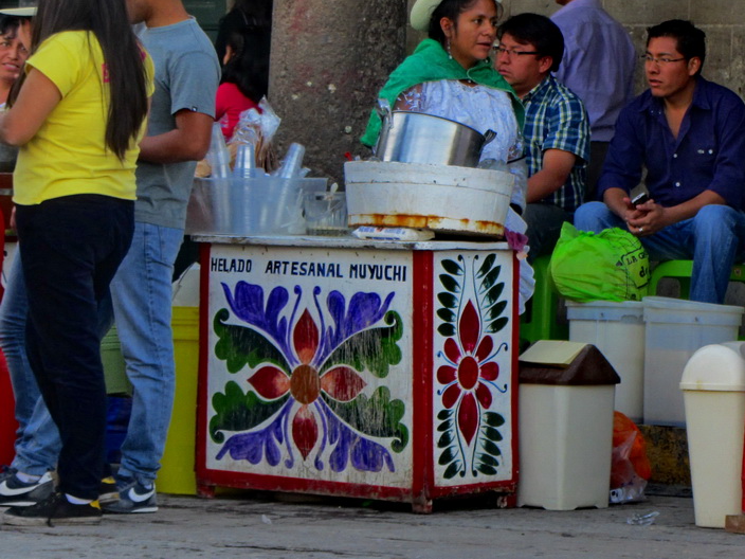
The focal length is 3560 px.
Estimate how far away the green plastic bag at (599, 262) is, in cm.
1304.7
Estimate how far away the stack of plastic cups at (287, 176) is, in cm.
1148.6
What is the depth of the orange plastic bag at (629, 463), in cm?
1201.2
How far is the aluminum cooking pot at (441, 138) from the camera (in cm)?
1077.6
